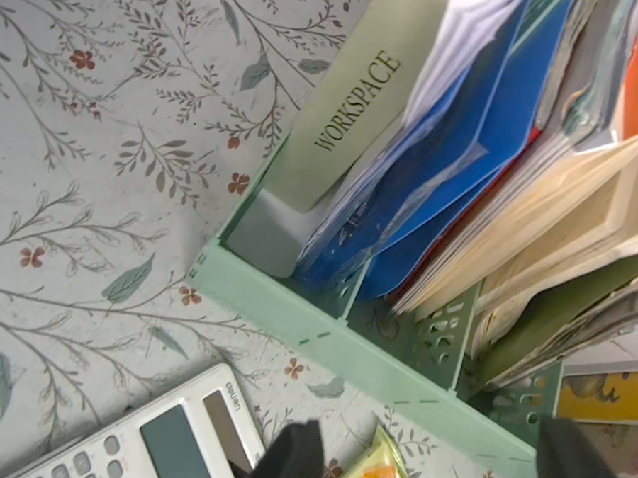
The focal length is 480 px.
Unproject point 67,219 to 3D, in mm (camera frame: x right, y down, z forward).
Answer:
(-147, -14, 332)

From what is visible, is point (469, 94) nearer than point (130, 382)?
Yes

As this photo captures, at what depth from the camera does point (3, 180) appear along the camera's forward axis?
0.326m

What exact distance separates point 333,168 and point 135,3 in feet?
0.677

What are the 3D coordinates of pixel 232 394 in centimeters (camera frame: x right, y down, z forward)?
(-4.8, 8.7, 32.6)

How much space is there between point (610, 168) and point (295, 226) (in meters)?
0.245

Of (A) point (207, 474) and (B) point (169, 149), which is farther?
(B) point (169, 149)

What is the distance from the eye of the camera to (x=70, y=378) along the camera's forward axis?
0.315m

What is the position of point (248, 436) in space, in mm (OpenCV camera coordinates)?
(-38, 110, 324)

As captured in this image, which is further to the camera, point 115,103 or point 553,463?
point 115,103

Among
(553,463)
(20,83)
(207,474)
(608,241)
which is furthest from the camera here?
(20,83)

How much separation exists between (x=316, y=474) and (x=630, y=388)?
0.321 meters

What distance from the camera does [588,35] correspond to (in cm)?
19.0

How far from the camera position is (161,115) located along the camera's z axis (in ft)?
1.199

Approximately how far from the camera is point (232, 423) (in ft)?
1.058

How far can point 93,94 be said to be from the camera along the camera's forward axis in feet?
1.160

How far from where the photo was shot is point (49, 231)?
328 mm

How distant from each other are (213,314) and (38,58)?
19.5 cm

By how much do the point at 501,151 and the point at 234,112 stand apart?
0.260 m

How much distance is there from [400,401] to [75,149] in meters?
0.264

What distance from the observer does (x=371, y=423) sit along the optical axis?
365 millimetres

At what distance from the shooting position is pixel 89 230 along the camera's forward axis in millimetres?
334

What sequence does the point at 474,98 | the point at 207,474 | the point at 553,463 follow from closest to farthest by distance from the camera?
the point at 553,463
the point at 474,98
the point at 207,474
